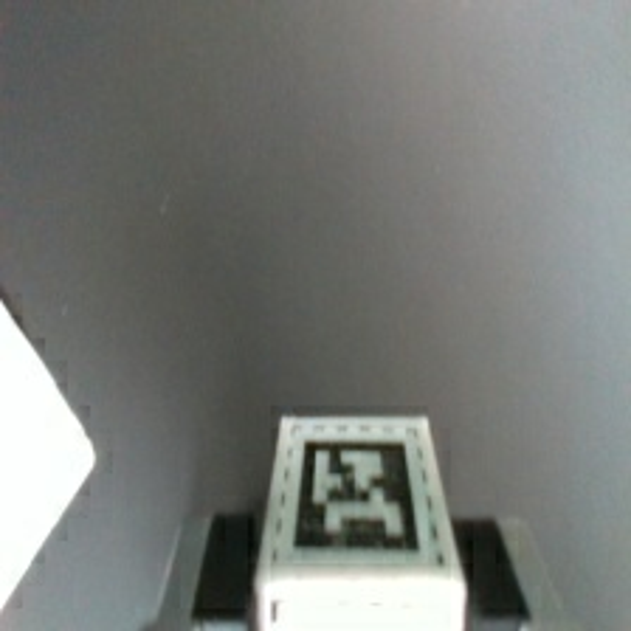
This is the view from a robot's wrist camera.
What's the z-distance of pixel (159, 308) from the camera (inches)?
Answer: 6.7 inches.
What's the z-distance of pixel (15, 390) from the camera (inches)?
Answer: 6.7 inches.
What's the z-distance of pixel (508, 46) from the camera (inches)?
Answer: 6.3 inches.
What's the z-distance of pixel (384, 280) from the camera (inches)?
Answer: 6.7 inches.
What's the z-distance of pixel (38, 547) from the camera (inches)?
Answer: 7.2 inches.
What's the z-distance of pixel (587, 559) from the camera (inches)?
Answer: 7.4 inches.
